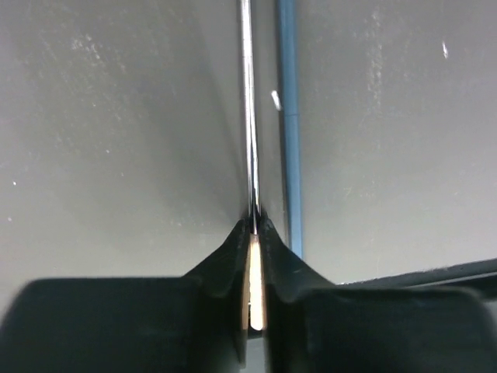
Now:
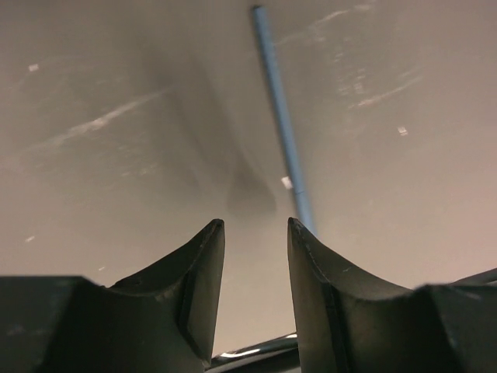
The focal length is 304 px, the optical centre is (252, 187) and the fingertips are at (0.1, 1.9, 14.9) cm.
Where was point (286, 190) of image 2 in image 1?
[275, 110]
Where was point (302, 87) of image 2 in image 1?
out of view
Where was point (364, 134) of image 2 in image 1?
[394, 42]
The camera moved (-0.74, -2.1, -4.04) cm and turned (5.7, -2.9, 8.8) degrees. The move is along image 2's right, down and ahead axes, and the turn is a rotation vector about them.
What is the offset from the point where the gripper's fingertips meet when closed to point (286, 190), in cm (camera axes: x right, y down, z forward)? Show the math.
In image 1: (275, 110)
Lens distortion: small
Corrected for the turn = (275, 110) rotated by (-5.7, 2.9, -8.8) degrees = (280, 137)
Parallax in y = 137 − 190 = -53 px
Pixels from centre = 137 − 187 = -50 px
Depth = (focal length × move down − pixels from centre × move ahead) ÷ parallax = (304 × (-2.1) − (-50) × (-4.04)) ÷ (-53) = (-638.4 − 202) ÷ (-53) = -840.4 ÷ (-53) = 15.9 cm
Right of the camera = (x − centre x) × depth ÷ focal length = (286 − 252) × 15.9 ÷ 304 = 1.8 cm
Down from the camera = (y − centre y) × depth ÷ focal length = (190 − 187) × 15.9 ÷ 304 = 0.2 cm
Offset = (right, down, depth) − fingertips = (1.8, 0.2, 15.9) − (0.1, 1.9, 14.9) = (1.7, -1.7, 1.0) cm
Between the fingers? no
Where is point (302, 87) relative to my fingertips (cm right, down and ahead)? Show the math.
In image 1: out of view, so can't triangulate
Depth ≈ 13.5 cm
Right of the camera = (x − centre x) × depth ÷ focal length = (302 − 252) × 13.5 ÷ 304 = 2.2 cm
Down from the camera = (y − centre y) × depth ÷ focal length = (87 − 187) × 13.5 ÷ 304 = -4.4 cm
Offset = (right, down, depth) − fingertips = (2.2, -4.4, 13.5) − (0.1, 1.9, 14.9) = (2.1, -6.3, -1.4) cm
Between the fingers? no
